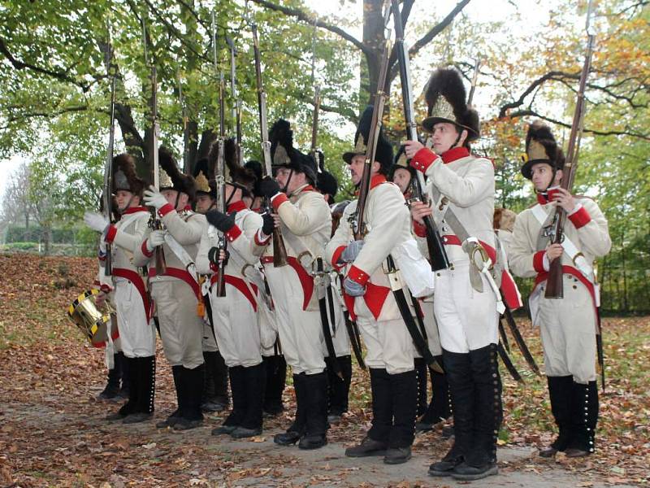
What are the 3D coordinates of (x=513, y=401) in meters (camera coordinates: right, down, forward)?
(2.08, 1.73, 9.04)

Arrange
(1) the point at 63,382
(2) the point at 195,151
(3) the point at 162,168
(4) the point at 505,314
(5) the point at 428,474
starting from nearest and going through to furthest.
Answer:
(5) the point at 428,474
(4) the point at 505,314
(3) the point at 162,168
(1) the point at 63,382
(2) the point at 195,151

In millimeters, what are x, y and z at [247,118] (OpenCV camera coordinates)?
(-1332, -2156, 14086)

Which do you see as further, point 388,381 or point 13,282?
point 13,282

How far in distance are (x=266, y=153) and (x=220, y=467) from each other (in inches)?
115

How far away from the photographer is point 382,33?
17156 millimetres

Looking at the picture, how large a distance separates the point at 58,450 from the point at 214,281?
6.62 feet

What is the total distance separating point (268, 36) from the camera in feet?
56.4

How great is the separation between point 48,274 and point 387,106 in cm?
1266

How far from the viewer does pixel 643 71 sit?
17641 millimetres

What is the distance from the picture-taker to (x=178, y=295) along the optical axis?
8203 mm

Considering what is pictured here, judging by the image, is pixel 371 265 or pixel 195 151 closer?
pixel 371 265

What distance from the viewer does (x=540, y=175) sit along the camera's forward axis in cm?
650

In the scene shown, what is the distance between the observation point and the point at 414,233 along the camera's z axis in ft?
20.9

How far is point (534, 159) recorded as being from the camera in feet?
21.5

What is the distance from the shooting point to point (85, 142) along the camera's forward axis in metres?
29.2

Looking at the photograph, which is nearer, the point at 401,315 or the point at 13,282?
the point at 401,315

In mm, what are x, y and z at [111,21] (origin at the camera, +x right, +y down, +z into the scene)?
(-2962, -3086, 11391)

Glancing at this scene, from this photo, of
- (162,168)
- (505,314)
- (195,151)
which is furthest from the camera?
(195,151)

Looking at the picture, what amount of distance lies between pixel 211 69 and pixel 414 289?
6812 mm

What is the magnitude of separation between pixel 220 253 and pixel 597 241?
3305mm

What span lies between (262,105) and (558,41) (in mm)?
12791

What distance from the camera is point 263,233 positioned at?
705 cm
